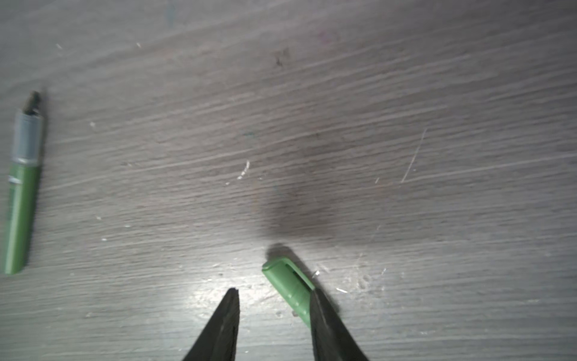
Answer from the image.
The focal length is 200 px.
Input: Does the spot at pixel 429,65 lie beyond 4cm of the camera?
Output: yep
